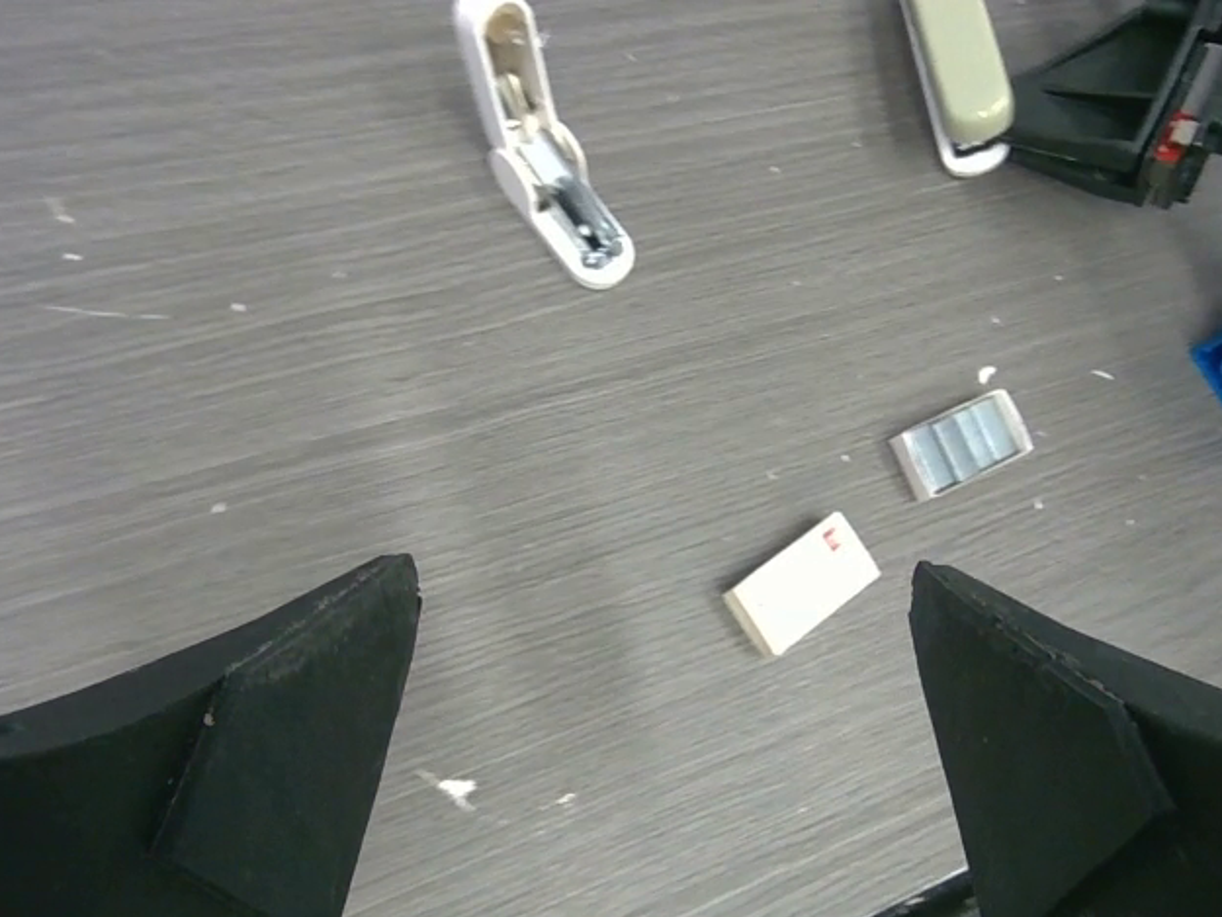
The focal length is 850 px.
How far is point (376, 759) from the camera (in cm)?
13.0
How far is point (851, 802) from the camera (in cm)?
32.8
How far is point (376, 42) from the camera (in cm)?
33.3
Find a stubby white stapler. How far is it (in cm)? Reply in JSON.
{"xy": [534, 157], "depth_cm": 31.9}
